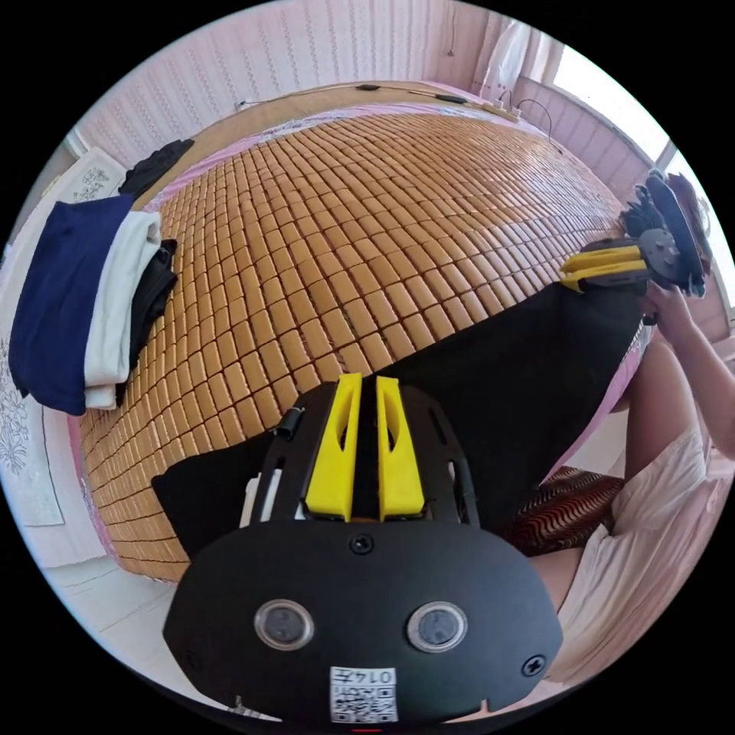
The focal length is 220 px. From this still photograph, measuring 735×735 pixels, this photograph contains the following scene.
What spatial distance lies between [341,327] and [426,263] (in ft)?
0.539

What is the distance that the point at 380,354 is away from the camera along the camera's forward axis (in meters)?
0.272

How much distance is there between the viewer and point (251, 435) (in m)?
0.259

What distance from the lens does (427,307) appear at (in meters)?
0.283

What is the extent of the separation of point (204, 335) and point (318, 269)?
0.214 metres

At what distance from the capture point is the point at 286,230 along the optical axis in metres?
0.316

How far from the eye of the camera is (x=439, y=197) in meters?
0.332

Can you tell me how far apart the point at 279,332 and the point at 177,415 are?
22.4cm

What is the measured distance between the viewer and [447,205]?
1.075ft

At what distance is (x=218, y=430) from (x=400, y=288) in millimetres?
329

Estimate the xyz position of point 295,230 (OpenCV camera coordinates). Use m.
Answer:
(-0.131, -0.255, 0.316)

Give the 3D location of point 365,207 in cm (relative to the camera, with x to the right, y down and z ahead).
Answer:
(-0.8, -30.8, 32.7)

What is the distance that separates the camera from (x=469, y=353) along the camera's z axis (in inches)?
10.32

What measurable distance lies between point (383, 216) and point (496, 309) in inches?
9.79

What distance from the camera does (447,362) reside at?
26.2 centimetres

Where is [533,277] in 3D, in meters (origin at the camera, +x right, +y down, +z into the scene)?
(0.291, -0.174, 0.295)

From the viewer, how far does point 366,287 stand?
288 mm

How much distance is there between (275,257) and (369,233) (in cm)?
16.1

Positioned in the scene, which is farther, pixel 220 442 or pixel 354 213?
pixel 354 213
